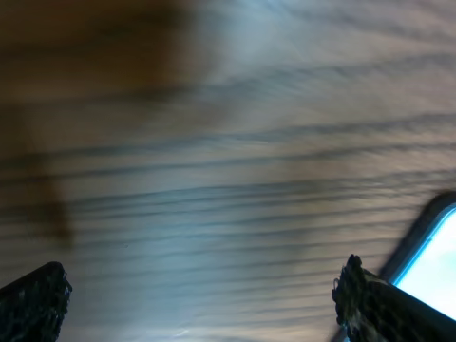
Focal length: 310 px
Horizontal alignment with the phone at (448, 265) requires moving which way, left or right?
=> right
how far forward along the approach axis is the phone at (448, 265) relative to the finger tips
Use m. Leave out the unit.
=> 0.021
